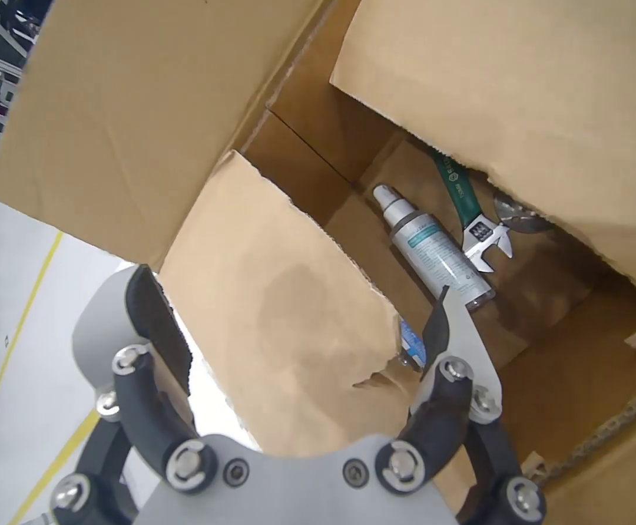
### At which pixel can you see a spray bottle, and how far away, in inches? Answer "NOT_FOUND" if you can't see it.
x=434, y=243, 10 inches

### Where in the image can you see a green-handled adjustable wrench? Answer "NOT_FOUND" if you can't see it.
x=464, y=205

